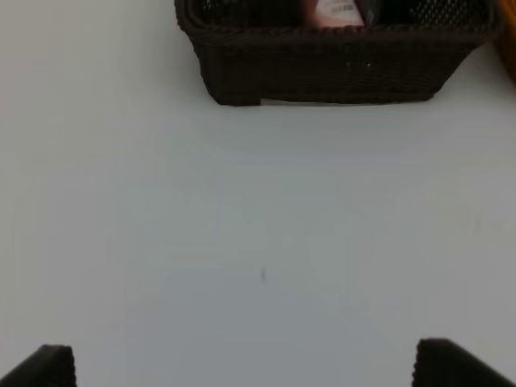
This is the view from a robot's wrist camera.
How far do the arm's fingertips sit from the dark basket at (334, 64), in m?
From the fingertips, the distance to the dark basket comes to 0.449 m.
